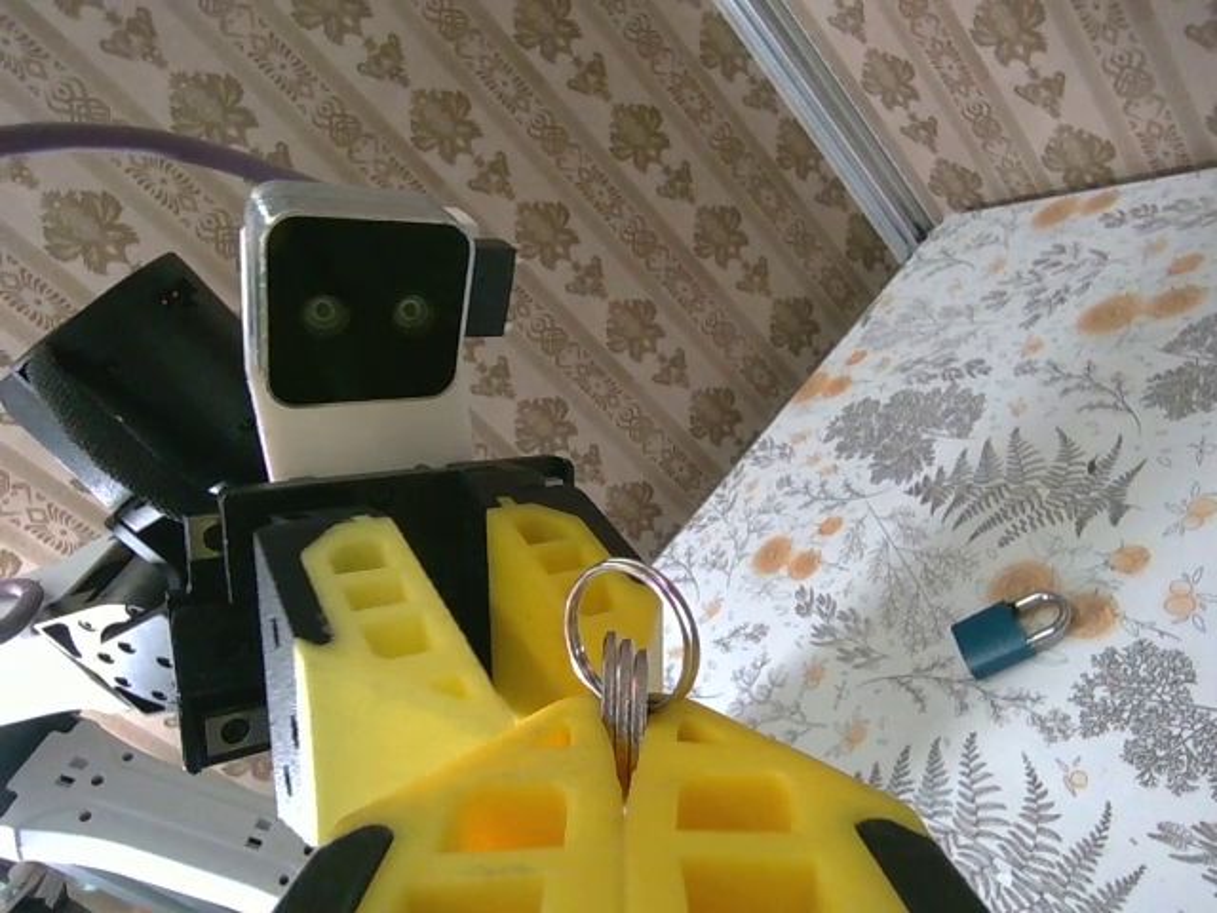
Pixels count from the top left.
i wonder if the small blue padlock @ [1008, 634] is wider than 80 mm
No.
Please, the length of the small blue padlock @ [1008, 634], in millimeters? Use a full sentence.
The length of the small blue padlock @ [1008, 634] is about 64 mm.
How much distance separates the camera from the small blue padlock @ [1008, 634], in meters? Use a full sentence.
Relative to the camera, the small blue padlock @ [1008, 634] sits at a depth of 0.405 m.
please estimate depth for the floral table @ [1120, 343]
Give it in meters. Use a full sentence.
Along the camera's viewing axis, the floral table @ [1120, 343] is 0.508 m out.
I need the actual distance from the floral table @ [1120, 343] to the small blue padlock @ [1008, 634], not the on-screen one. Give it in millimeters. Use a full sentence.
The direct distance between the floral table @ [1120, 343] and the small blue padlock @ [1008, 634] works out to 244 mm.
